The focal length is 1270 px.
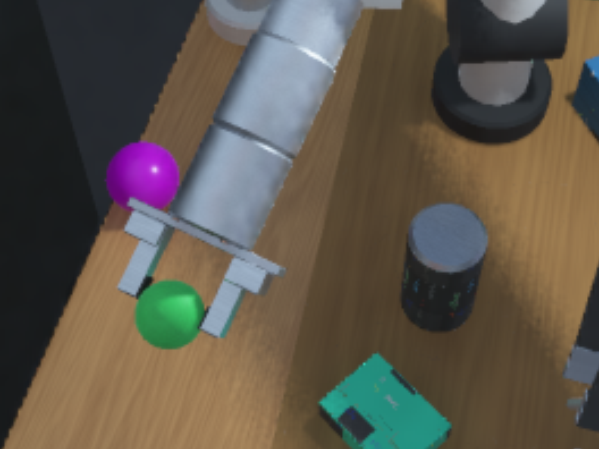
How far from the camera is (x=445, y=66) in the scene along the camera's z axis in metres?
1.23

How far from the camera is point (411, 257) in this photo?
1043mm

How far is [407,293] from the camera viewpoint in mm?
1100

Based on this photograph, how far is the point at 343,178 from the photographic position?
1211 mm

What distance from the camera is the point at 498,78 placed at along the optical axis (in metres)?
1.17

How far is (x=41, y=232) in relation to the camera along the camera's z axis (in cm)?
173.3

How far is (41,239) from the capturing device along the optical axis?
174.0 centimetres

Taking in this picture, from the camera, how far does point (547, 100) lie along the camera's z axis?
1.22 m

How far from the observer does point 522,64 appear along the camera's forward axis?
45.74 inches
